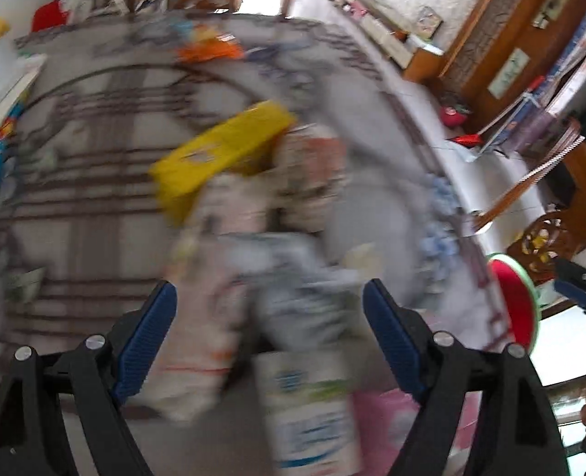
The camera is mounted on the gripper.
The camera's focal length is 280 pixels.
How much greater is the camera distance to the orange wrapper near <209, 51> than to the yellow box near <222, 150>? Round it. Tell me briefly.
Approximately 0.11 m.
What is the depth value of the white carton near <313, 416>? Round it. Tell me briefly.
0.16 m.
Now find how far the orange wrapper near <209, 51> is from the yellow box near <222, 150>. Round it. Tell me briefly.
Best guess: 0.23 m.
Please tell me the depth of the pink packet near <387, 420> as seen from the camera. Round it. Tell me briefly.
The camera is 0.16 m from the pink packet near <387, 420>.
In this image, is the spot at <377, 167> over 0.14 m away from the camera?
yep
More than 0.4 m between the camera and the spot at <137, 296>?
nope
